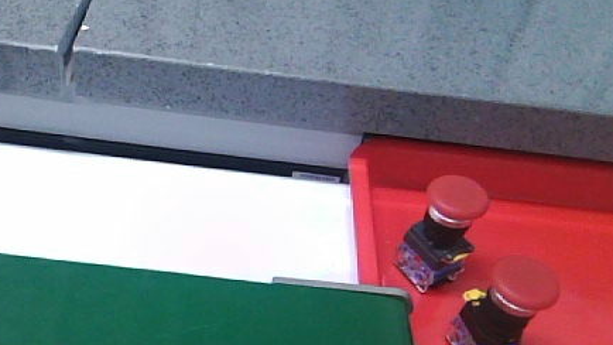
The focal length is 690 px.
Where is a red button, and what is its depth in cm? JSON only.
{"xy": [456, 197], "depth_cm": 43.1}
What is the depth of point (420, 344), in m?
0.45
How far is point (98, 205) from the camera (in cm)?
52.0
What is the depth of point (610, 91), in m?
0.49
